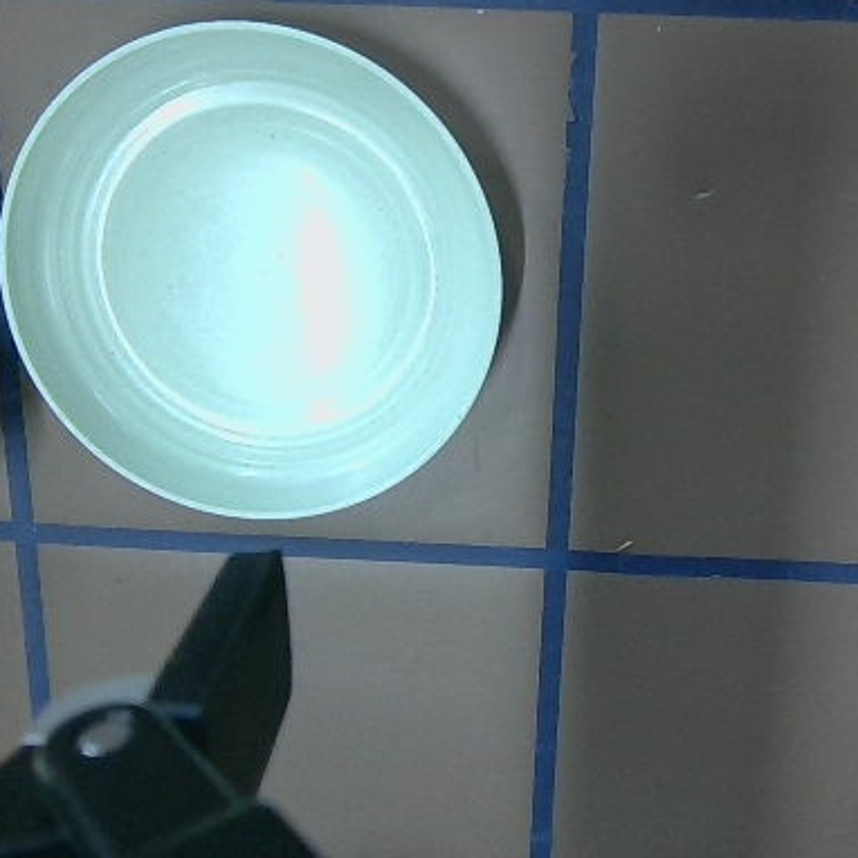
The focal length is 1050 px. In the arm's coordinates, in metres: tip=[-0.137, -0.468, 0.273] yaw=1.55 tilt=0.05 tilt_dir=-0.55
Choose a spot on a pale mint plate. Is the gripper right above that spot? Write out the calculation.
Pale mint plate: at (250, 268)
Where the gripper would land: (585, 246)
Gap right in the picture ≈ -0.135 m
Gap up in the picture ≈ -0.006 m
Picture right, in the arm's axes = (cos(yaw), sin(yaw)) = (cos(1.55), sin(1.55)) = (0.021, 1.000)
Picture up, in the arm's axes = (-sin(yaw), cos(yaw)) = (-1.000, 0.021)
Move = gap right · picture right + gap up · picture up = -0.135 · (0.021, 1.000) + (-0.006) · (-1.000, 0.021) = (0.003, -0.135) m
New position = tip + move = (-0.137, -0.468) + (0.003, -0.135) = (-0.134, -0.603) m
Distance to move = √(0.003² + (-0.135)²) = 0.135 m
Lined up (within 0.02 m)? 0.135 ≥ 0.02, so no
